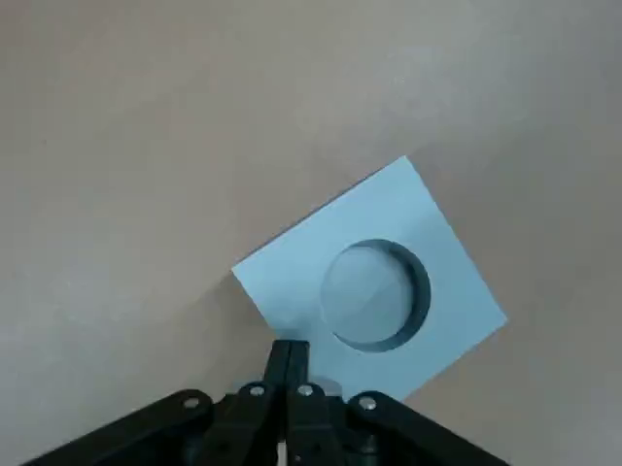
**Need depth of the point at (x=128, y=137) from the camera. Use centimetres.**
22.7

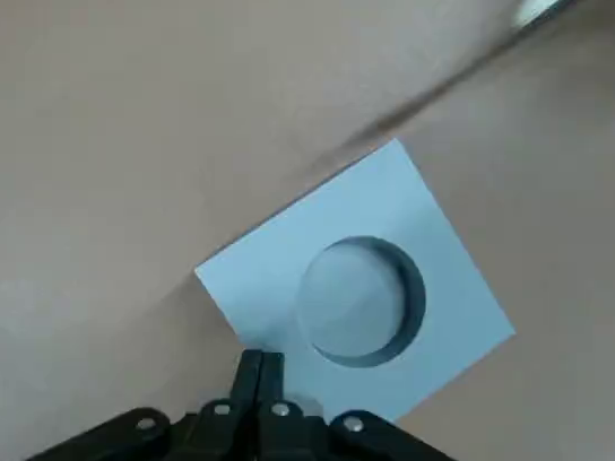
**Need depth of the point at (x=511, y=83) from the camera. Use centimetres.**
25.6

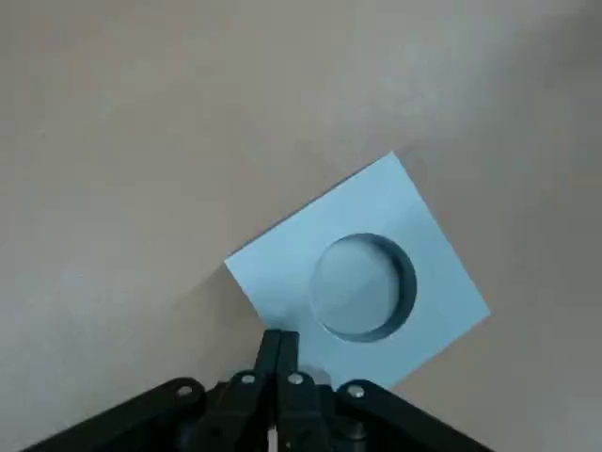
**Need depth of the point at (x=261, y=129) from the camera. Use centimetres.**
23.6

